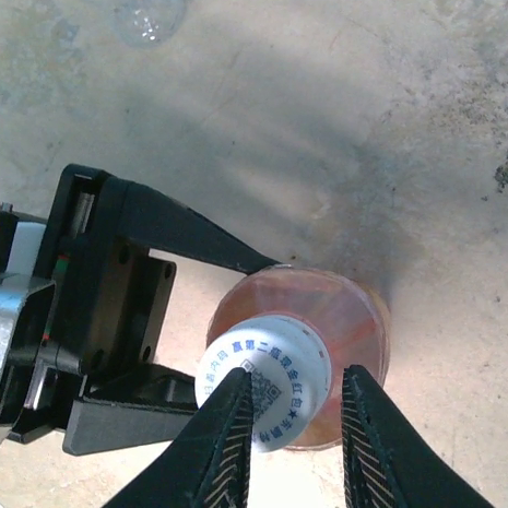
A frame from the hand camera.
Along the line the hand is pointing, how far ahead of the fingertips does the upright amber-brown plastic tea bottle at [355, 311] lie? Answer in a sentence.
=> The fingertips would come level with the upright amber-brown plastic tea bottle at [355, 311] after a forward move of 5.1 centimetres.
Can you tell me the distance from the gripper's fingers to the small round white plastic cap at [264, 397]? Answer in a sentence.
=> The gap from the gripper tips to the small round white plastic cap at [264, 397] is around 1.3 centimetres.
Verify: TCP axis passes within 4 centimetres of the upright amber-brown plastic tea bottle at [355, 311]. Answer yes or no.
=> yes
